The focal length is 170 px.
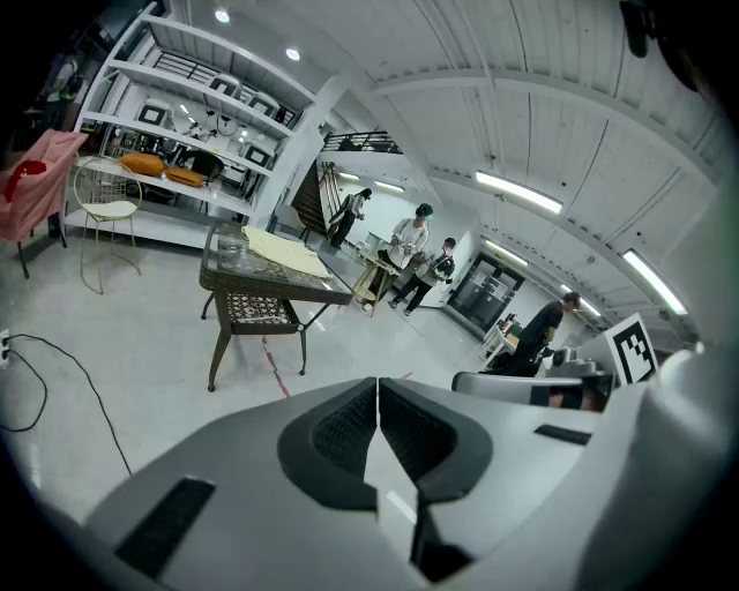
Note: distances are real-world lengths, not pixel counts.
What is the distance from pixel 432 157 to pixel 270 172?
9.592 feet

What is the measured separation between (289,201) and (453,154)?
3.431 metres

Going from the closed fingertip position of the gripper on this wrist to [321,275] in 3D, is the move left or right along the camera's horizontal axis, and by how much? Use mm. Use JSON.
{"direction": "left", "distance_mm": 228}

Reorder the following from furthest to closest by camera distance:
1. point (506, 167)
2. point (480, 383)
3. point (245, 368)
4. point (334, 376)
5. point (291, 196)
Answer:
1. point (291, 196)
2. point (506, 167)
3. point (334, 376)
4. point (245, 368)
5. point (480, 383)

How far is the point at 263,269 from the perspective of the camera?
55.6 centimetres

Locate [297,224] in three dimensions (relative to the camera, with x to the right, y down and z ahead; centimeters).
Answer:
(-96.1, -98.1, 210.1)

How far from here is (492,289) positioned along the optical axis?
206.27 inches

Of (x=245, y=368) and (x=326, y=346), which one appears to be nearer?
(x=245, y=368)

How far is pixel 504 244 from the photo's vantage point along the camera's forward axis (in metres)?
3.819

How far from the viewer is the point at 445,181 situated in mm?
2922

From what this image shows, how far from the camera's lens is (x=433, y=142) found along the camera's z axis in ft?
7.298

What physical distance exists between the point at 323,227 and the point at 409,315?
133.22 inches

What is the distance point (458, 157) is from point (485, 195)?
0.785 meters

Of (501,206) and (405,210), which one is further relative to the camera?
(405,210)

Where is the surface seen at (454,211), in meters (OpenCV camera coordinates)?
(2.114, -2.187, 3.869)

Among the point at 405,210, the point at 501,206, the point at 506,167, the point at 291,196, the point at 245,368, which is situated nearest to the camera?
the point at 245,368

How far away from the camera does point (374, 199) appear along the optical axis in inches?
193.87

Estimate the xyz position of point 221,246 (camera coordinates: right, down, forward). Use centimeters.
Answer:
(-54.6, -19.2, 51.1)

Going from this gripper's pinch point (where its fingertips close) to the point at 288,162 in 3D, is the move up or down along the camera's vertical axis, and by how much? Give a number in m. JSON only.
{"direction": "up", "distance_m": 1.592}

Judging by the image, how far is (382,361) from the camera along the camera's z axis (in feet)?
5.331

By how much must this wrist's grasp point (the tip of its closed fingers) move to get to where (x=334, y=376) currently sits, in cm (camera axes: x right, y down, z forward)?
(-26.0, 49.8, 104.2)

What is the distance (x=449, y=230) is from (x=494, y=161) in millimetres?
2189

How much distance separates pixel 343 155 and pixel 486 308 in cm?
703.5

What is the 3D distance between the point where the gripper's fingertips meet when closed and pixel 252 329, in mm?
804

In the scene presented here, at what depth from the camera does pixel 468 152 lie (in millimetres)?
1992

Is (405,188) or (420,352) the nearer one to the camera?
(420,352)

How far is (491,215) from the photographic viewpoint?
331.1cm
